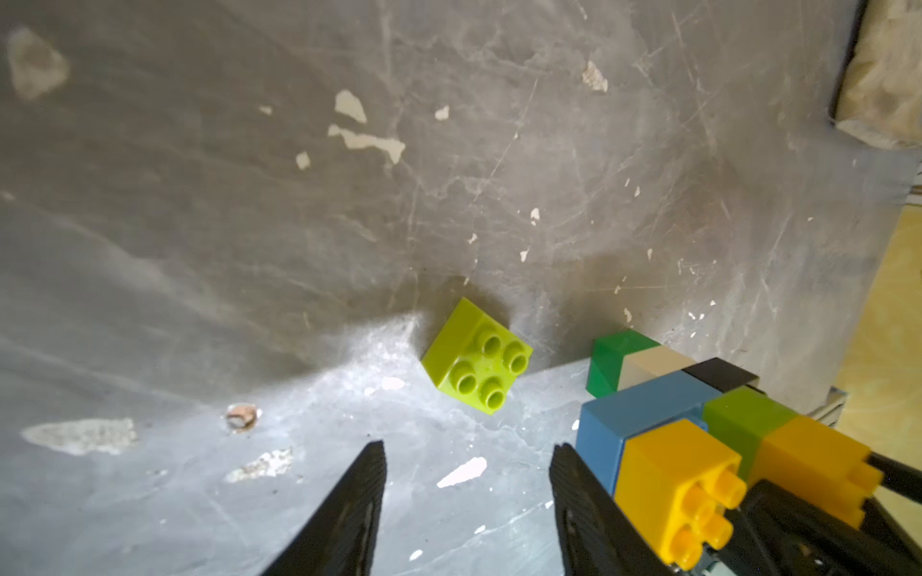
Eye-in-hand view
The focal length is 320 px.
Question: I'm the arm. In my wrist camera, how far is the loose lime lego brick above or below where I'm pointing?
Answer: up by 1.0 centimeters

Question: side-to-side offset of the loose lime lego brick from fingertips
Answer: right by 0.5 centimeters

